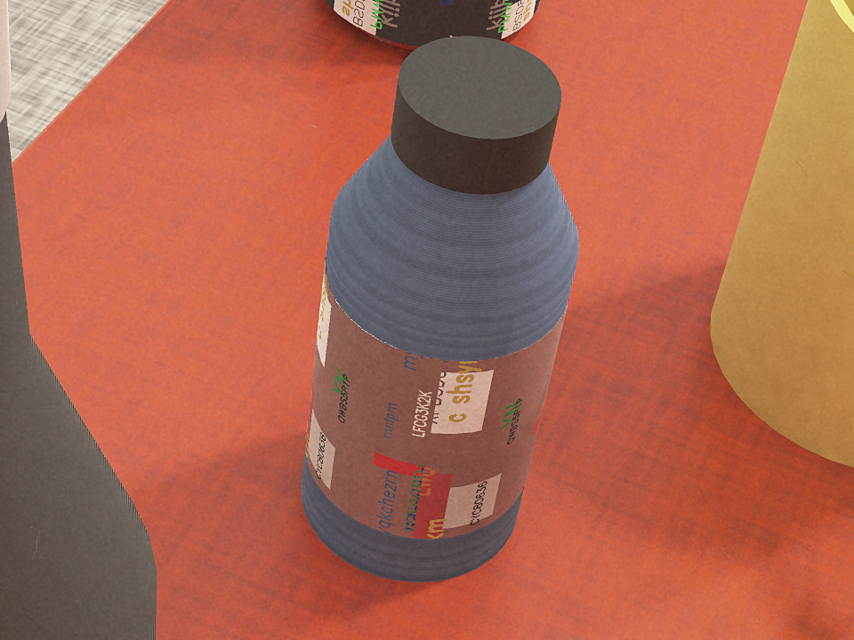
> For the spot at (765, 369) and the spot at (523, 387), which is farther from the camera?
spot at (765, 369)
> Now find how far the bottle at (440, 317) is from the spot at (729, 544). Report lengths in m. Number only.
0.111
> What's the z-distance of the spot at (729, 544) from the camera in m? Number only.
0.432
> what is distance of the bottle at (440, 317) to the camera
Report lengths in m. Number only.
0.359
